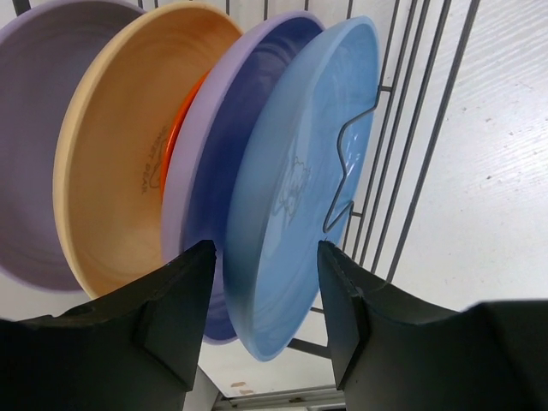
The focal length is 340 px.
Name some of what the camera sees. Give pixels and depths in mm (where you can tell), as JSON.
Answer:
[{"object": "thin red-orange plate", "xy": [177, 128]}, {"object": "lavender plate", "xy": [201, 163]}, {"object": "blue plate", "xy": [300, 188], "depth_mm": 216}, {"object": "tan-yellow plate", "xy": [116, 163], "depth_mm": 173}]

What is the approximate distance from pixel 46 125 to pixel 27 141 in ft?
0.05

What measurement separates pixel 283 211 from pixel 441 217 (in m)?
0.17

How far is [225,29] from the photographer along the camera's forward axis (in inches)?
8.00

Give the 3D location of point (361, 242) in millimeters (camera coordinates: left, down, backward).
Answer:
(-85, 32, -335)

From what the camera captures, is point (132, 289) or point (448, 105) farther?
point (448, 105)

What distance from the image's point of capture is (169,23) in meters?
0.17

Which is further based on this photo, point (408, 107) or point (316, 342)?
point (316, 342)

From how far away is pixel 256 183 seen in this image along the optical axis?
0.11m

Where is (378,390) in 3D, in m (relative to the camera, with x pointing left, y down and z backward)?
(-0.021, 0.037, -0.067)

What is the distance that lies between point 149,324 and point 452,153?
0.888 feet

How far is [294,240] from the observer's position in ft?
0.77

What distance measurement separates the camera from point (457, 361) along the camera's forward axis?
40 mm

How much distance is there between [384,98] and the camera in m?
0.27

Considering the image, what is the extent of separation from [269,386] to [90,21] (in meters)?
0.50

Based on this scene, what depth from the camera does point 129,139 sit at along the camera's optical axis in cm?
17.9

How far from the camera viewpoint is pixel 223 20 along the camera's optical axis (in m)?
0.19

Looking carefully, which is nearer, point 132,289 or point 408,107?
point 132,289
